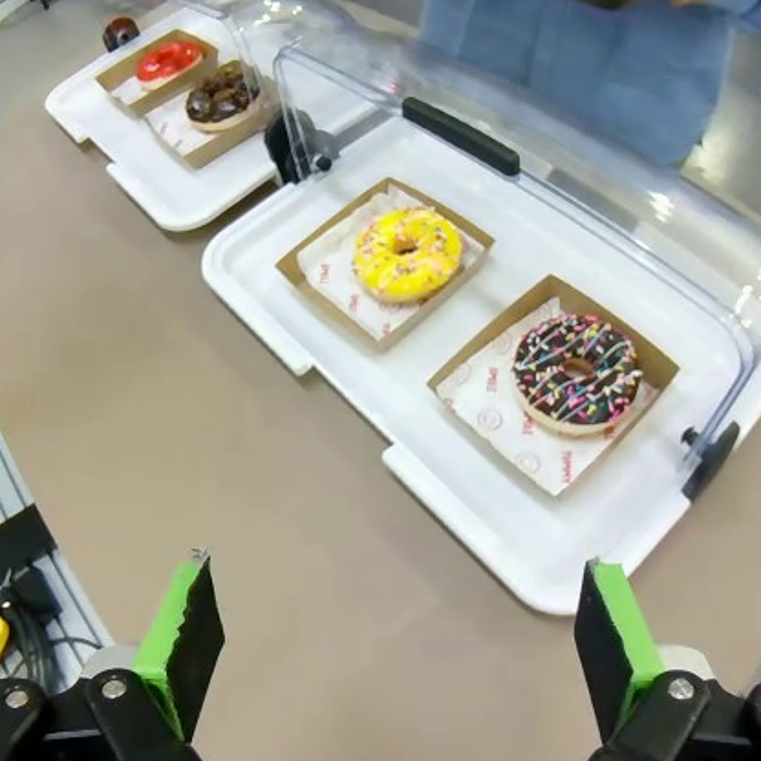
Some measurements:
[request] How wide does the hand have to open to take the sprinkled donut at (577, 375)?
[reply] 3.6 in
